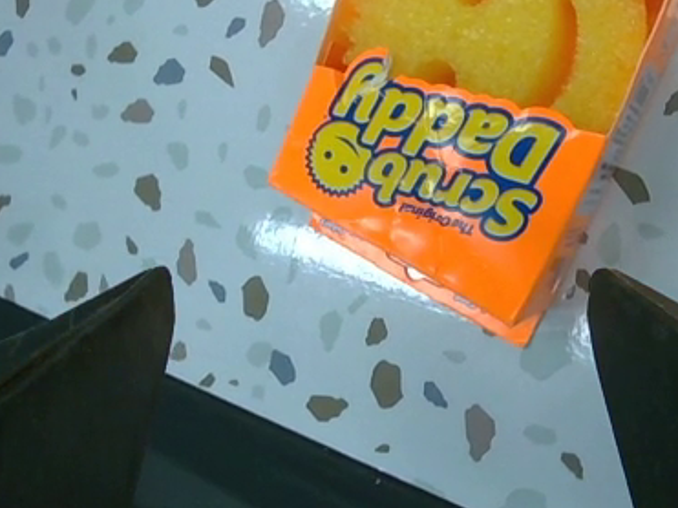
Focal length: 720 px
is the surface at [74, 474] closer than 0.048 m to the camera No
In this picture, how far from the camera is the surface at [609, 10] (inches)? 7.9 in
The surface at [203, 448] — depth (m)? 0.335 m
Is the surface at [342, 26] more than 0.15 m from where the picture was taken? Yes
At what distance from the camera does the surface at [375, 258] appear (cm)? 28.2 cm
